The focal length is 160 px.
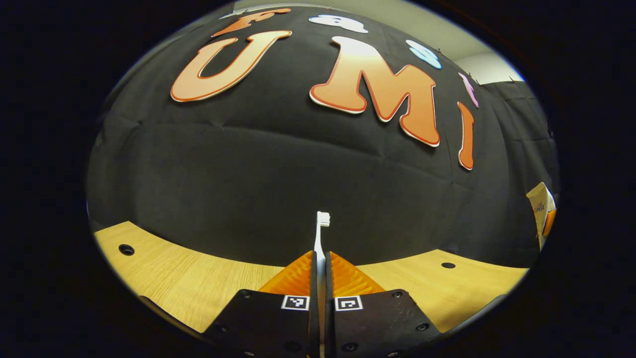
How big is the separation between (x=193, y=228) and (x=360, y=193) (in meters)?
0.381

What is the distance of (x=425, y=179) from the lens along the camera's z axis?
37.1cm

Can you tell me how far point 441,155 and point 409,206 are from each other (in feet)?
0.677

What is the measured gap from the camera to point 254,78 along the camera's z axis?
0.799 feet

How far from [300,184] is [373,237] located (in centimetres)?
23.1

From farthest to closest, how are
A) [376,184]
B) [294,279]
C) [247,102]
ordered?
[376,184]
[247,102]
[294,279]

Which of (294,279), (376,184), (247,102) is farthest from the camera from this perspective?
(376,184)

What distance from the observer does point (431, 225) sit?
40.6 cm

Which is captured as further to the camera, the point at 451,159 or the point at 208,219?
the point at 451,159

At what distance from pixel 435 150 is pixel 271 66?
490 mm

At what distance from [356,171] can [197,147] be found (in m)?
0.329

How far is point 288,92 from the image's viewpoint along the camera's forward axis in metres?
0.263

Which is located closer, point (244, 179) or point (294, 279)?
point (294, 279)

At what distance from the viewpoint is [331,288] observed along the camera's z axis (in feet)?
0.243

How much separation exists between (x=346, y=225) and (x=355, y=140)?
0.671ft

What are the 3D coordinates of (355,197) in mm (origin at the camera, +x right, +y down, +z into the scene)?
(76, 35, 322)

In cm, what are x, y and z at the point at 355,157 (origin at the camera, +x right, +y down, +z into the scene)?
(7.4, -5.7, 31.0)

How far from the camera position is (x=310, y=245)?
12.43 inches

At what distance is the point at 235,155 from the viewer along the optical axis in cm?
26.1

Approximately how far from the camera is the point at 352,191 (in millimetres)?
319

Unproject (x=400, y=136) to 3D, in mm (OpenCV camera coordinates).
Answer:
(194, -124, 327)

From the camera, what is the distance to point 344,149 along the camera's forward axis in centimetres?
30.3

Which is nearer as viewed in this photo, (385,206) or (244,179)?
(244,179)
